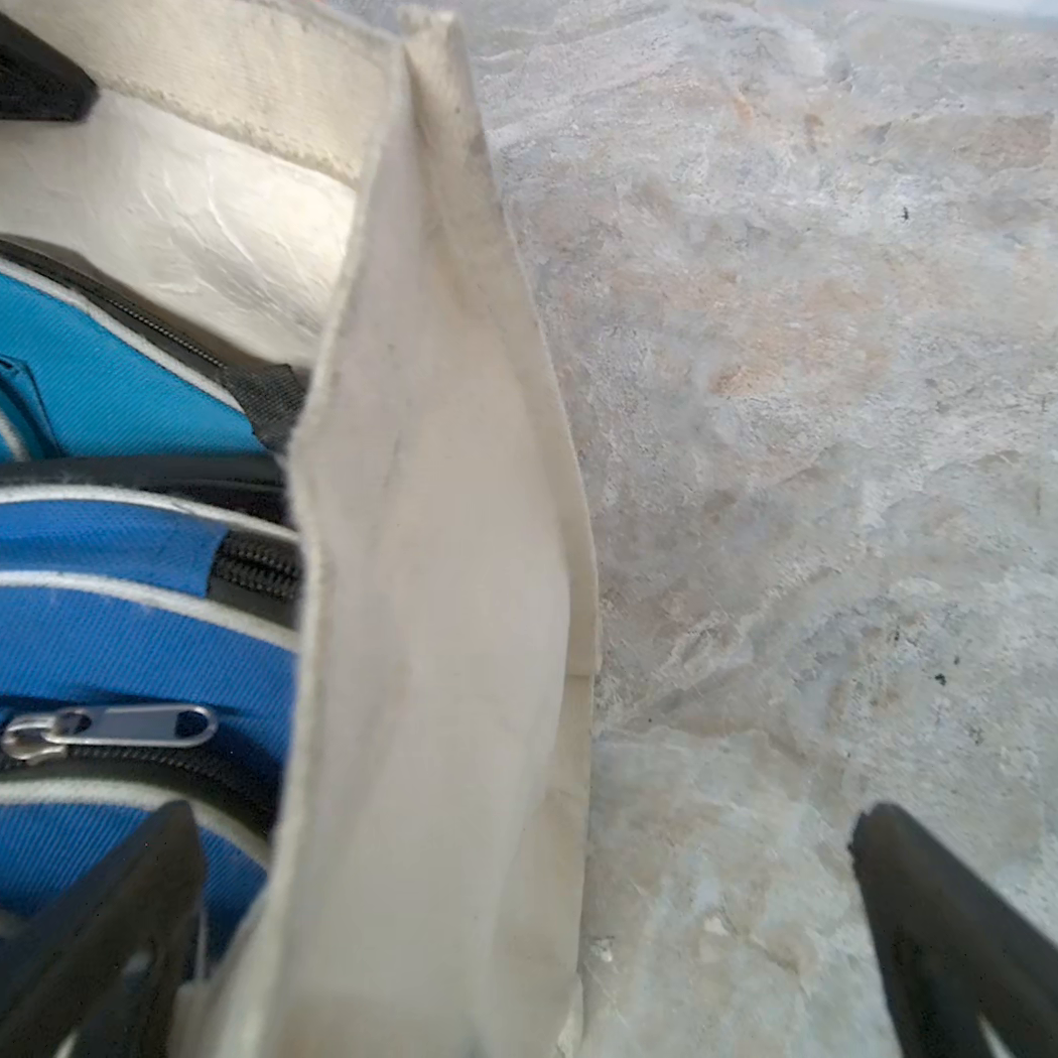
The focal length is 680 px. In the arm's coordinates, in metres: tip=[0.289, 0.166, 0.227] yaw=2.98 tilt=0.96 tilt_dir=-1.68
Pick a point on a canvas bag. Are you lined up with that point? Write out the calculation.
Canvas bag: at (270, 186)
Where the gripper would land if lowered vertically: (590, 842)
Offset right in the image: about -0.065 m
Offset up in the image: about 0.123 m
Image right, in the arm's axes = (cos(yaw), sin(yaw)) = (cos(2.98), sin(2.98)) = (-0.987, 0.161)
Image up, in the arm's axes = (-sin(yaw), cos(yaw)) = (-0.161, -0.987)
Move = offset right * image right + offset up * image up = -0.065 * (-0.987, 0.161) + 0.123 * (-0.161, -0.987) = (0.044, -0.132) m
New position = tip + move = (0.289, 0.166) + (0.044, -0.132) = (0.333, 0.034) m
Distance to move = sqrt(0.044^2 + (-0.132)^2) = 0.139 m
Lined up (within 0.02 m)? 0.139 >= 0.02, so no
